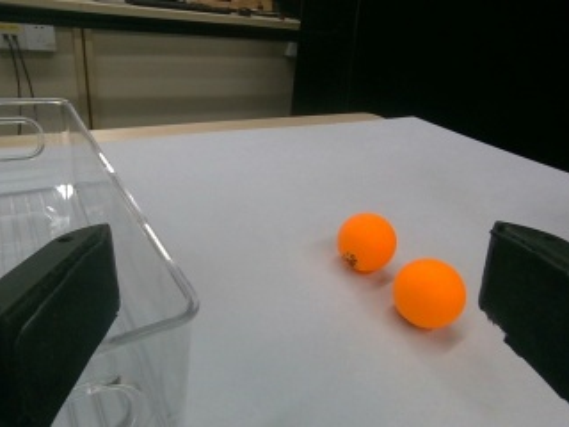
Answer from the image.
**Question:** The spot at (267, 24): more than 3000 millimetres from the lens or not?
A) Yes
B) No
**Answer:** B

**Question:** The spot at (528, 130) vs the spot at (192, 338): how much deeper into the scene is the first?
A) 732 millimetres
B) 1528 millimetres
**Answer:** A

**Question:** Which one is closer up, the spot at (178, 59) or the spot at (41, 173)?
A) the spot at (41, 173)
B) the spot at (178, 59)
**Answer:** A

**Question:** Estimate depth: the spot at (96, 116).
A) 928 millimetres
B) 1441 millimetres
**Answer:** B

**Question:** What distance is the spot at (98, 324) from the camera at?
A) 47 millimetres
B) 76 millimetres
**Answer:** B

**Question:** Please determine how far apart the spot at (96, 116) and the spot at (41, 173) are.
A) 340 millimetres
B) 1303 millimetres
C) 666 millimetres
**Answer:** B

**Question:** Can you measure the spot at (528, 130) to the spot at (267, 24)?
A) 1852 millimetres
B) 3169 millimetres
C) 5422 millimetres
D) 1082 millimetres
**Answer:** D

